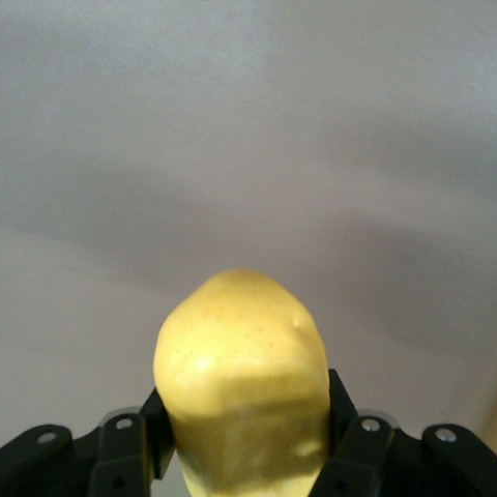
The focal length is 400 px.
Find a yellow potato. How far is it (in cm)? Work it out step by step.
Position in the image: (241, 368)
Edges: (155, 383), (327, 383)
Size in pixels = 327 - 155 = 172 px
Physical size: about 5.4 cm
Distance from the camera = focal length * physical size / size in pixels = 400 * 5.4 / 172 = 12.6 cm
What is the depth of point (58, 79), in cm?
25.3
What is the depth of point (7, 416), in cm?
38.3
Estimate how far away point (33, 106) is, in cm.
26.2
